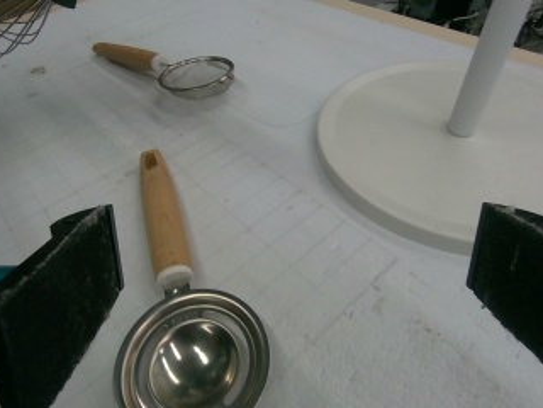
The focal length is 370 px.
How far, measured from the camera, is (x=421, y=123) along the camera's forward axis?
27.8cm

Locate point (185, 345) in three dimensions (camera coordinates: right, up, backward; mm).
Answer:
(-42, -68, -176)

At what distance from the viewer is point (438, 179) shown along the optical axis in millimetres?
239

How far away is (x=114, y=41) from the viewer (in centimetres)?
44.4

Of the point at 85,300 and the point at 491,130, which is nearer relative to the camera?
the point at 85,300

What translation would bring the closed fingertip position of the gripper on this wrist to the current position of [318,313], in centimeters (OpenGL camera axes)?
(2.0, -4.9, -8.2)

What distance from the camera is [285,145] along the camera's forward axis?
28.9 centimetres

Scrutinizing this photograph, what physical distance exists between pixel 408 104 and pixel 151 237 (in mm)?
219

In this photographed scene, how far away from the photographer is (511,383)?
168 mm

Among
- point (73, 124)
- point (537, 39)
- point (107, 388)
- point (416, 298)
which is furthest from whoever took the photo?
point (537, 39)

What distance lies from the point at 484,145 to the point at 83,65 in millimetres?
405

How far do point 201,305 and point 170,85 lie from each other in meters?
0.22

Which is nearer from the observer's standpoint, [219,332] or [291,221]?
[219,332]

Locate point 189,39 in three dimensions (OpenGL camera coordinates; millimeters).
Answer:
(-98, 194, -432)

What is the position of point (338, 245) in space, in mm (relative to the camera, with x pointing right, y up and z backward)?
(40, -25, -223)

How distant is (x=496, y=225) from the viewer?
0.08 m

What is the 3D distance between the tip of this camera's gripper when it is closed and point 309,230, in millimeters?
121

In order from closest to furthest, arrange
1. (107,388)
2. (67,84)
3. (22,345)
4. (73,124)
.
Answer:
1. (22,345)
2. (107,388)
3. (73,124)
4. (67,84)

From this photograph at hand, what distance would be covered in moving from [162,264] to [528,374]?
0.598 feet

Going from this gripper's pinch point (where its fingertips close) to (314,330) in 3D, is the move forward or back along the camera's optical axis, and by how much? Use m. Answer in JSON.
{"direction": "forward", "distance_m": 0.076}

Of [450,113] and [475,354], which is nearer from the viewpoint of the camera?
[475,354]

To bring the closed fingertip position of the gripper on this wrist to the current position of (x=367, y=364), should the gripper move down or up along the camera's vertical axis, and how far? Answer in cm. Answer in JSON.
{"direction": "down", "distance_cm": 6.8}

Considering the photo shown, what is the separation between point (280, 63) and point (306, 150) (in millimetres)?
141

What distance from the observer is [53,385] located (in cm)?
6.3

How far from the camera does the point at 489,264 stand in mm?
86

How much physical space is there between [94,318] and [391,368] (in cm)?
14.5

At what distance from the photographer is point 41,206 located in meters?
0.26
